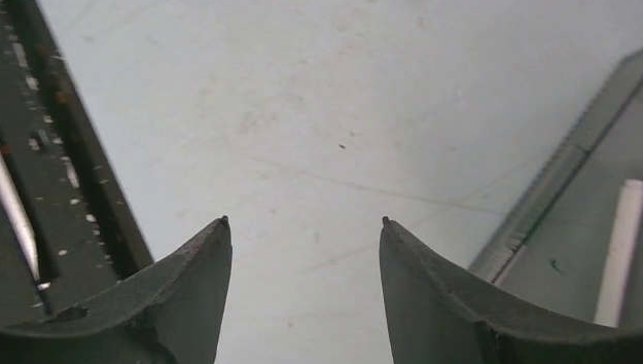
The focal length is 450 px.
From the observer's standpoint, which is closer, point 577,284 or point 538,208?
point 538,208

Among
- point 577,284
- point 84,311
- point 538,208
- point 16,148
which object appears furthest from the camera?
point 16,148

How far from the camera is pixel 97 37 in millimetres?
321

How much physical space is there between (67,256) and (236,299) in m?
0.129

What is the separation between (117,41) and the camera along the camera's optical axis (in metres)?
0.320

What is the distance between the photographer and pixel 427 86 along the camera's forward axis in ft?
0.999

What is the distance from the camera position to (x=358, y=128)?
30.8cm

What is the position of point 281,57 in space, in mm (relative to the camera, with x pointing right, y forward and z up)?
(-28, 311, 88)

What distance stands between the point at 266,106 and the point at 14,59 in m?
0.197

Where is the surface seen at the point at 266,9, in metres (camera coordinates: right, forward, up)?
(-0.039, 0.312, 0.122)

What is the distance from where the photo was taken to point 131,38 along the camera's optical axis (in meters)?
0.319

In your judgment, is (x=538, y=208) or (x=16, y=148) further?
(x=16, y=148)

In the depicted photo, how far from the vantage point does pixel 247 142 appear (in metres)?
0.313

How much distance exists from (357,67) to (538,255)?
17.6 centimetres

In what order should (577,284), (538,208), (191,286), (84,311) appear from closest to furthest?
1. (84,311)
2. (191,286)
3. (538,208)
4. (577,284)

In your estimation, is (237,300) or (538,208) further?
(237,300)

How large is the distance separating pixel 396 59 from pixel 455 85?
44 mm

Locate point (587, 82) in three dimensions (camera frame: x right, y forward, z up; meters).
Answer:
(0.177, 0.297, 0.066)

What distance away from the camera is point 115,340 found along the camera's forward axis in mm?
60

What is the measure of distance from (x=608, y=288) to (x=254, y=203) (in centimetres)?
23.5

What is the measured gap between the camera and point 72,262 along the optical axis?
319mm

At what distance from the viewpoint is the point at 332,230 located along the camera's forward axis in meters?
0.309

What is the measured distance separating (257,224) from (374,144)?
0.099 m
